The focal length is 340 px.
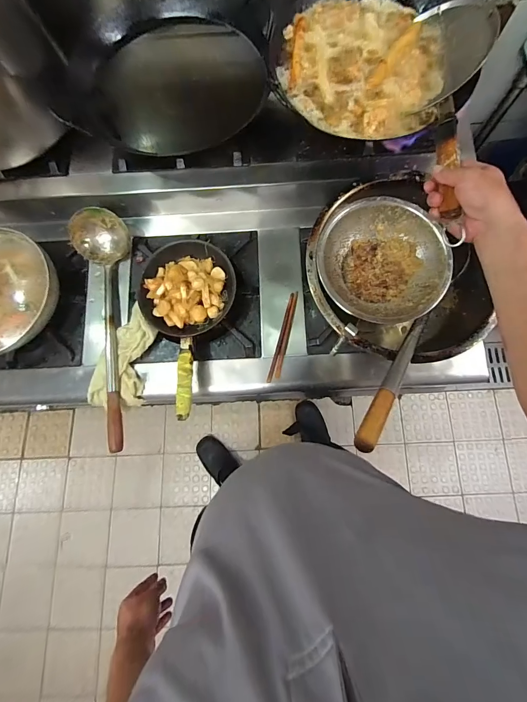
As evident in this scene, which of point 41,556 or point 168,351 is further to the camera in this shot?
point 41,556

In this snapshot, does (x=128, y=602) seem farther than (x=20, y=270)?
No

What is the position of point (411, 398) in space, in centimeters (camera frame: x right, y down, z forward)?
(65.2, 19.3, 150.1)

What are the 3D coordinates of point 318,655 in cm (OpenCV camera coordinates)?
(3.3, 17.3, 22.2)

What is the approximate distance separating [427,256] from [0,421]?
74.05 inches

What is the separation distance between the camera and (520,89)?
84.5cm

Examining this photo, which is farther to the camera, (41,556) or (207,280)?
(41,556)

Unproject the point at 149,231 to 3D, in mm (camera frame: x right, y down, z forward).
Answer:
(-277, -299, 820)

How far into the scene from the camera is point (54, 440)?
1634 mm

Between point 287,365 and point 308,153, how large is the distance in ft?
1.540

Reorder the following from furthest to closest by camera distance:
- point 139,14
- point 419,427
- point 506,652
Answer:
1. point 419,427
2. point 139,14
3. point 506,652

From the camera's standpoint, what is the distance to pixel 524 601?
208 mm

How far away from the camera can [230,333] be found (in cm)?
77.8

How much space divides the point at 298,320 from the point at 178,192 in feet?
1.323

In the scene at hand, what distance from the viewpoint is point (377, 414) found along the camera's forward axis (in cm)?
46.4

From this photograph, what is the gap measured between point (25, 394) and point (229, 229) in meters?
0.609

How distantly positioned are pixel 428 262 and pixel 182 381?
20.84 inches

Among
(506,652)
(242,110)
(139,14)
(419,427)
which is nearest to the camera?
(506,652)

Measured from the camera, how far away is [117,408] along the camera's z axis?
763mm

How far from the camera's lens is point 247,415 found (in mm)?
1549

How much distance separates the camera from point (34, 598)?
1.551 metres

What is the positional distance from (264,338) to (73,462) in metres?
1.297

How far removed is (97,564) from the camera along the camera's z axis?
1550 mm
